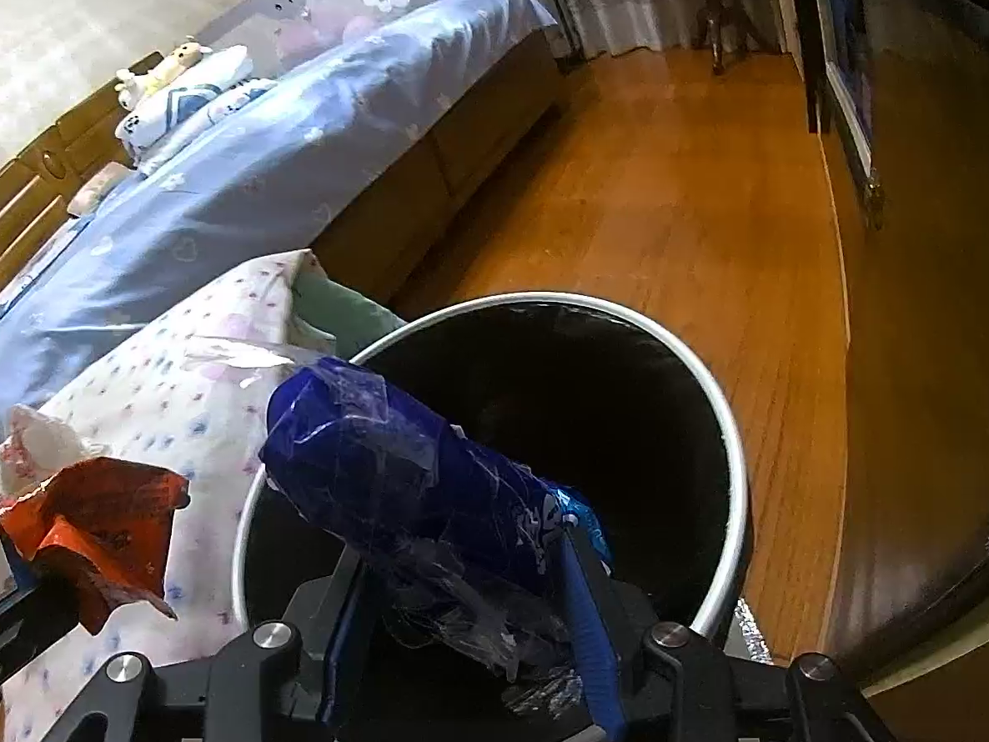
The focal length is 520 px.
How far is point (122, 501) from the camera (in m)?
0.14
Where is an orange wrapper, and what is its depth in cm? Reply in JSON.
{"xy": [104, 504], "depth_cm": 13.2}
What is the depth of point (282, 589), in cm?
19.6
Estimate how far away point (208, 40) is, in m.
1.66
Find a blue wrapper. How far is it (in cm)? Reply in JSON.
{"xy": [461, 527], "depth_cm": 9.2}
